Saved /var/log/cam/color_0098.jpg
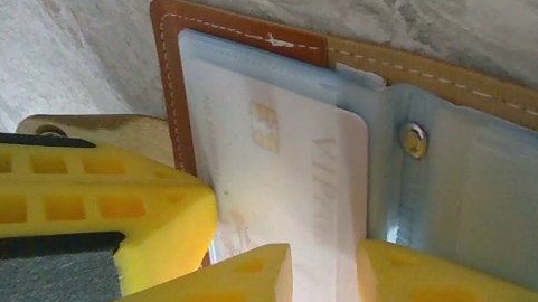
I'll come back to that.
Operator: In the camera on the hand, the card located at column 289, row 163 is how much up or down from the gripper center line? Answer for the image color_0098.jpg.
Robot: Up 17 millimetres.
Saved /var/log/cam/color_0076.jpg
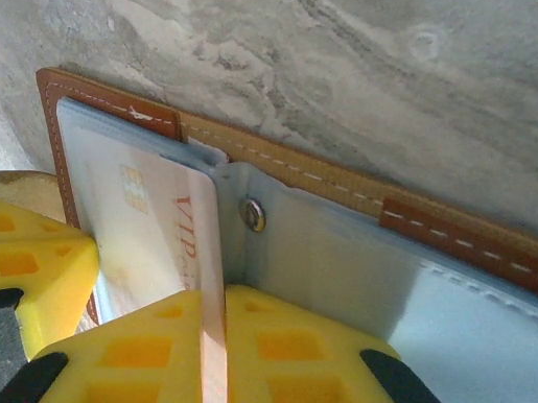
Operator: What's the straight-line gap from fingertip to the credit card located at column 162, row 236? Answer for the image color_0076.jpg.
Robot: Roughly 21 millimetres.
